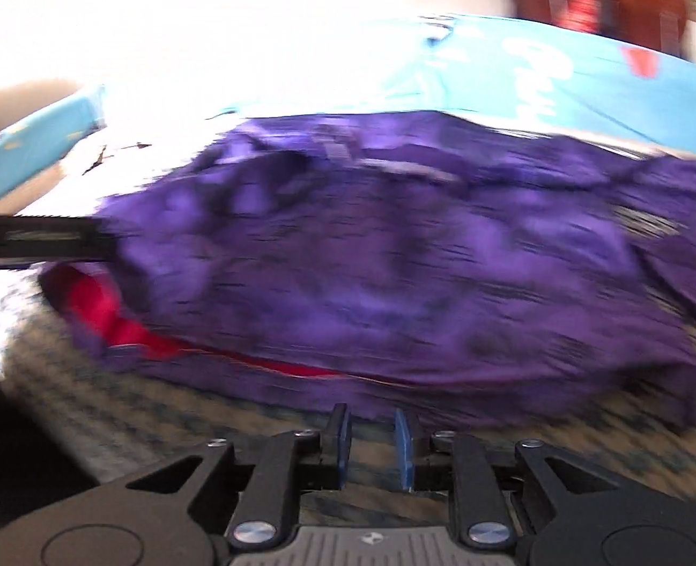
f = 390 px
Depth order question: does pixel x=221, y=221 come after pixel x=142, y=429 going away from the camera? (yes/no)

yes

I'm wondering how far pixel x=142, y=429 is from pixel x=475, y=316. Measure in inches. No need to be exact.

Roughly 8 inches in a straight line.

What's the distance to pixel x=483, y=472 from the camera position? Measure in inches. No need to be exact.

Looks like 3 inches.

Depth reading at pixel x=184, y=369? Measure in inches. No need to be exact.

8 inches, roughly.

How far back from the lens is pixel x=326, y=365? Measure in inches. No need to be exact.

Approximately 8 inches.

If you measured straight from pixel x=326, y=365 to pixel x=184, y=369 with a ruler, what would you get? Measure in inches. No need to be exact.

About 3 inches, straight-line.

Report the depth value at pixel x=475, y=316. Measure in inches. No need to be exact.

Its depth is about 8 inches.

